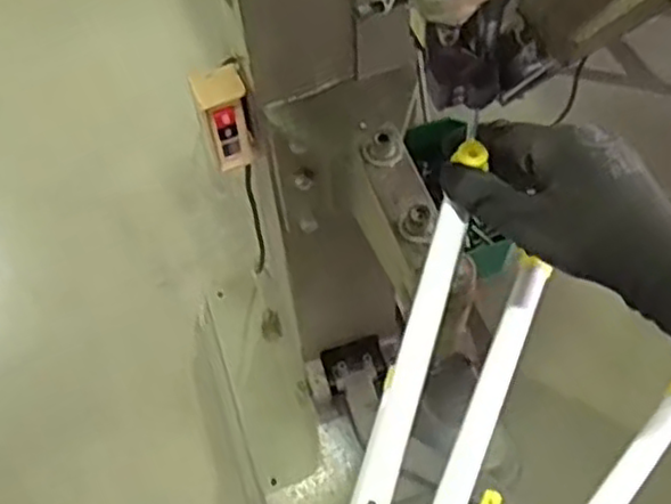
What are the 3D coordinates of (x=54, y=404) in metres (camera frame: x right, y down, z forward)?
(-0.619, 0.335, 1.650)

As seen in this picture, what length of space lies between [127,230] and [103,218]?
65 mm

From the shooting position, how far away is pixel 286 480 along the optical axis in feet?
4.314

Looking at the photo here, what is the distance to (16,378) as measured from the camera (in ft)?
5.394

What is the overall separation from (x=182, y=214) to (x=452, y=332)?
4.028 feet

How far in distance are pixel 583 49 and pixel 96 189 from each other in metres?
1.573

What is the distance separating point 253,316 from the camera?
1.466m

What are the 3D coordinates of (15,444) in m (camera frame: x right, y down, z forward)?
(-0.679, 0.408, 1.586)

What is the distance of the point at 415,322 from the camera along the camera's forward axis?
16.02 inches

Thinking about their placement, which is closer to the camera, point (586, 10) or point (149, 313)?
point (586, 10)

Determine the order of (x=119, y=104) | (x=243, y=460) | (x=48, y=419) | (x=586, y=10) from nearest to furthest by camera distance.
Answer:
(x=586, y=10) < (x=243, y=460) < (x=48, y=419) < (x=119, y=104)

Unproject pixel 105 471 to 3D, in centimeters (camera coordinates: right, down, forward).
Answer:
(-47.2, 45.0, 154.4)

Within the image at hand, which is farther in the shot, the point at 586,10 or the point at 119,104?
the point at 119,104

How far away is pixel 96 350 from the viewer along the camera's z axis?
1700mm

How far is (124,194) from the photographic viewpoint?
1.756 m

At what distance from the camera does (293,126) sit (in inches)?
27.72

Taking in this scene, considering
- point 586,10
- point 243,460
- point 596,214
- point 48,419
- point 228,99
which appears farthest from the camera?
point 48,419

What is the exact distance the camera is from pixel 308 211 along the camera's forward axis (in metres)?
0.845

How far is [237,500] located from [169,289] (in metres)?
0.563

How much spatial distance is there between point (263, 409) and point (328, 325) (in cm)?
36.9

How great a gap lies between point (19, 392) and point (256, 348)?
0.585 m

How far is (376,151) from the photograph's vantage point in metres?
0.626

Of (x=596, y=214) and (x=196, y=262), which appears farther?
(x=196, y=262)
